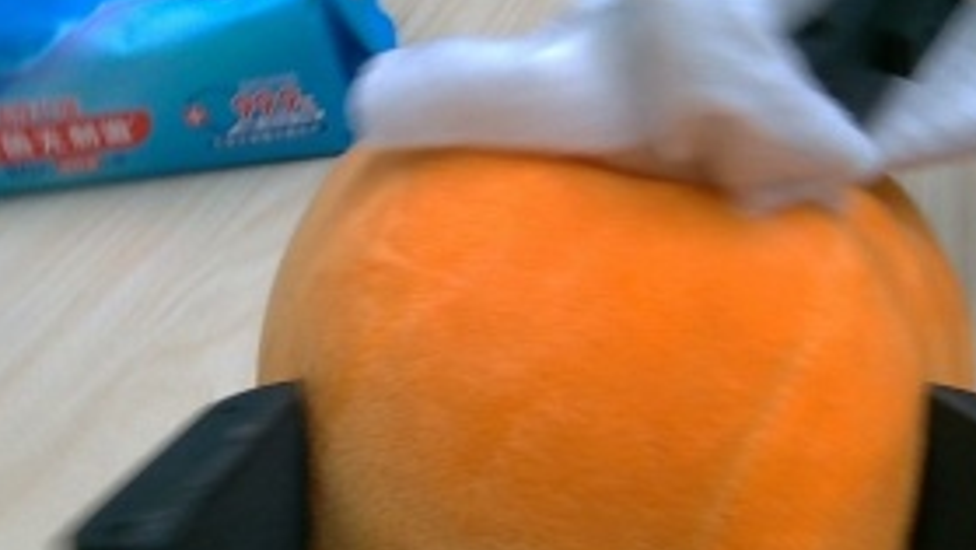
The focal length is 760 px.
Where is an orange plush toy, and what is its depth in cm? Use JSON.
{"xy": [617, 355], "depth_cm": 7.4}
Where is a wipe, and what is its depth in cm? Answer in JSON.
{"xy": [659, 82], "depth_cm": 8.8}
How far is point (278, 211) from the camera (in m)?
0.253
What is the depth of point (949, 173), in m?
0.278
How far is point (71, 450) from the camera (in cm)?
19.3
